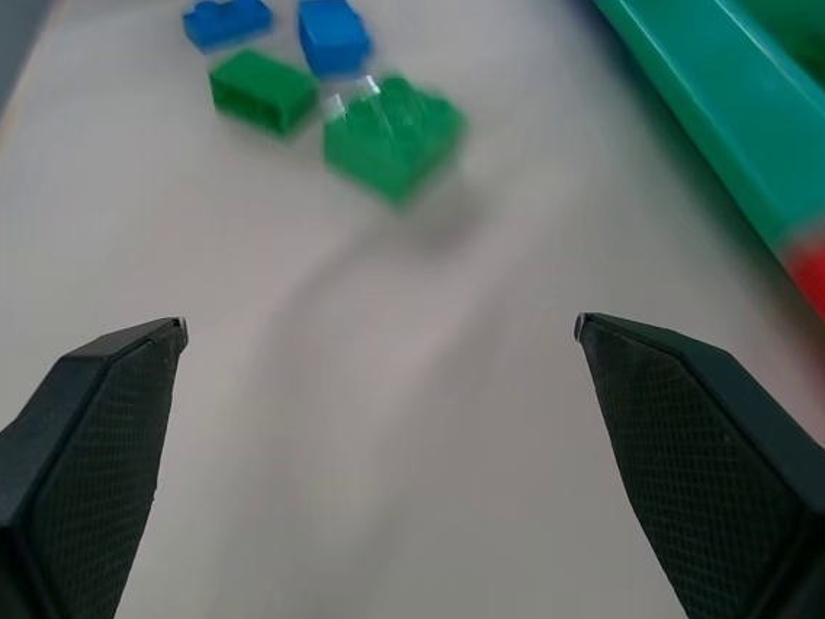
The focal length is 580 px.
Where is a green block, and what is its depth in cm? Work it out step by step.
Location: (260, 90)
Edge pixels: (214, 71), (309, 111)
Apparent span = sqrt((309 - 214)^2 + (111 - 71)^2) = 103 px
Physical span: about 3.4 cm
Depth = focal length * physical span / apparent span = 580 * 3.4 / 103 = 19.1 cm
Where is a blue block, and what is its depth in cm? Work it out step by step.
Location: (212, 22)
Edge pixels: (186, 31), (265, 5)
Apparent span = sqrt((265 - 186)^2 + (31 - 5)^2) = 83 px
Physical span: about 3.2 cm
Depth = focal length * physical span / apparent span = 580 * 3.2 / 83 = 22.4 cm
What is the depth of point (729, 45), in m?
0.157
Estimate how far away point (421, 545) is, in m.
0.115
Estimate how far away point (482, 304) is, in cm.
15.2
